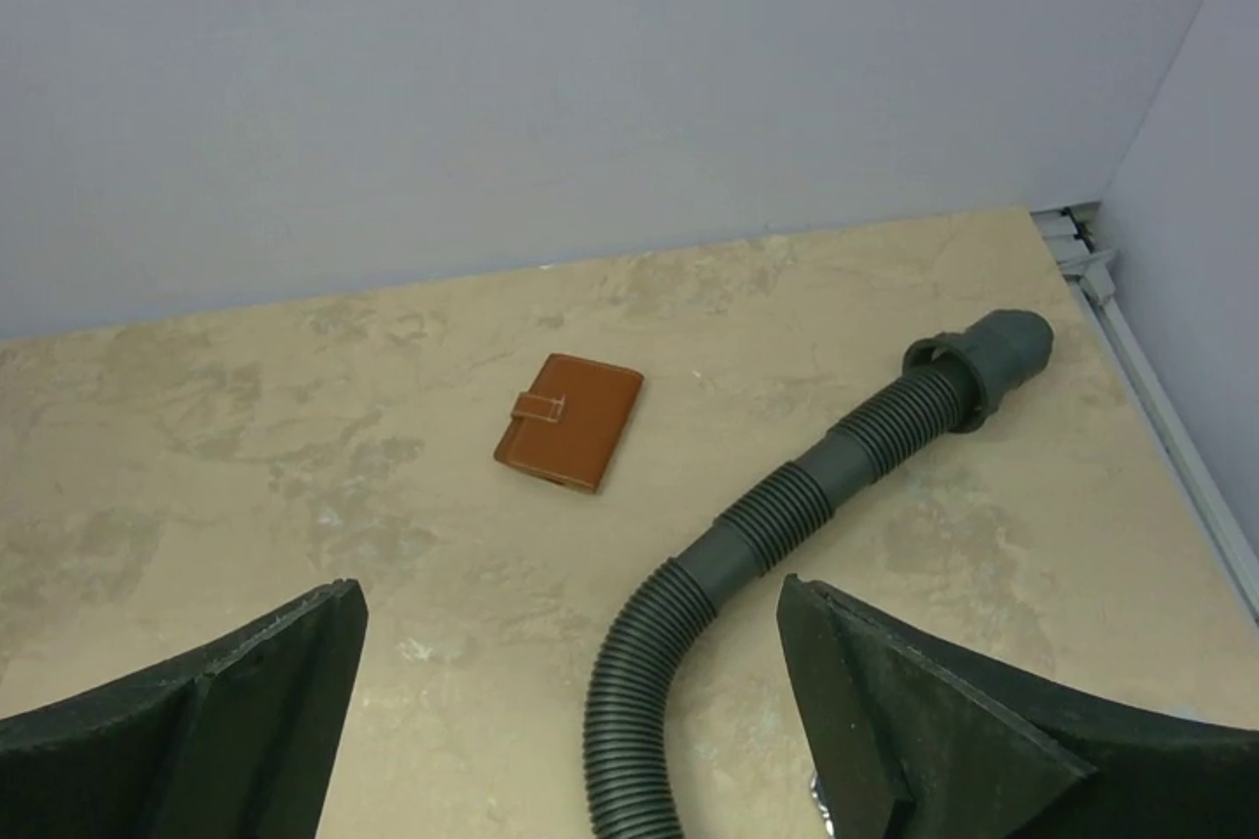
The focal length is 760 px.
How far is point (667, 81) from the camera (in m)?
0.545
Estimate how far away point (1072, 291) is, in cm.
58.3
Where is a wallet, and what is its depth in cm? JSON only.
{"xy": [570, 411], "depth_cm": 56.3}
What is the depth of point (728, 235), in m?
0.657
